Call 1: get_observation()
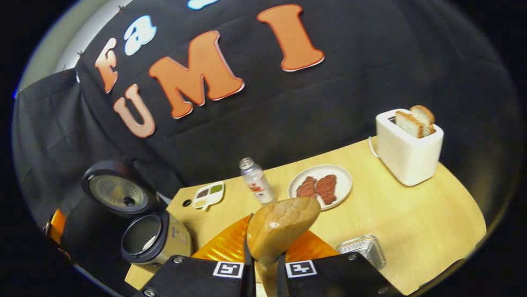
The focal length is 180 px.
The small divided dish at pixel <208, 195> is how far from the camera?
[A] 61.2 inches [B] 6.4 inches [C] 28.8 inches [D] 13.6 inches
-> C
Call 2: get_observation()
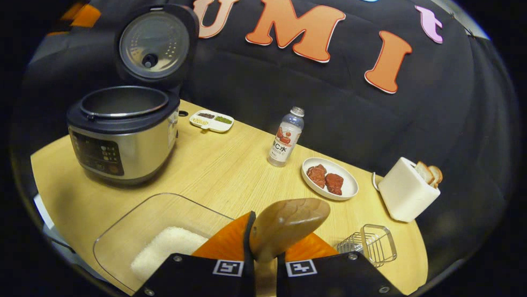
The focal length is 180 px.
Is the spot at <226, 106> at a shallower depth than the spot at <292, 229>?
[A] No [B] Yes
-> A
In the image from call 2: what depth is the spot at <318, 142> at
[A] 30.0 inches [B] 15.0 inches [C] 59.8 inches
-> A
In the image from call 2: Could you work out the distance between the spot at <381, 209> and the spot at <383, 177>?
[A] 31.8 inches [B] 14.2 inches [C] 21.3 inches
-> B
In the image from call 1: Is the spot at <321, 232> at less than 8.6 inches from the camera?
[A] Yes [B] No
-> B
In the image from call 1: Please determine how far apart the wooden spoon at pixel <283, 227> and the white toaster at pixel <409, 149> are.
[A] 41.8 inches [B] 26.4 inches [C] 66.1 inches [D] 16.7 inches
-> D
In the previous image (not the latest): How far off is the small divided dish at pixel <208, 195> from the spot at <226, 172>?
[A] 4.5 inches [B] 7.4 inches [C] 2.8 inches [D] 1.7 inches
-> B
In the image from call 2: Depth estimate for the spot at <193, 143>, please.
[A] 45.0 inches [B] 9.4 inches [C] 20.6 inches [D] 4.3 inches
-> C
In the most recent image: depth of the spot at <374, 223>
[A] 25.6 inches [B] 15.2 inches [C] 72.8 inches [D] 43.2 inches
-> B
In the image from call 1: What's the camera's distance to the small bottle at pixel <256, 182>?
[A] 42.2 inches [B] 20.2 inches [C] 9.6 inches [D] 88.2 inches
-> B
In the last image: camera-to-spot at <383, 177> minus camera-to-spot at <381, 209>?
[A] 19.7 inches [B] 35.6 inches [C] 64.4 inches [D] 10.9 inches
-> D
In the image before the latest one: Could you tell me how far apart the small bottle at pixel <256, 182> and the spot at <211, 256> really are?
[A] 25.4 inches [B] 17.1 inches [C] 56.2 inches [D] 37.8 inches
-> B
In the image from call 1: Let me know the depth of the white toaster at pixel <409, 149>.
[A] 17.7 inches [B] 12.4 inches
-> B
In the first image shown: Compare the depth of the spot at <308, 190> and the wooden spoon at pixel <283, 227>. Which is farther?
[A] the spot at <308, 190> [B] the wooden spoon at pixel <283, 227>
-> A
